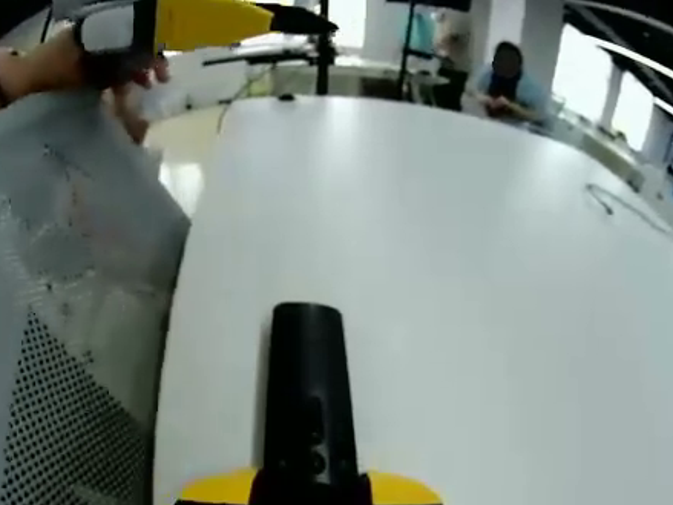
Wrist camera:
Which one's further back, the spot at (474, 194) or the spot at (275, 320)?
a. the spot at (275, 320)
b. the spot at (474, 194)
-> b.
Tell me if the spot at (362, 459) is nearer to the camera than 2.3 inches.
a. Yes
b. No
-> b.
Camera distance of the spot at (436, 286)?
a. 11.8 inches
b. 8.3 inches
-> b.
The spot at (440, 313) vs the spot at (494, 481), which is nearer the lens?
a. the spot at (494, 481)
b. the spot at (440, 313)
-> a.
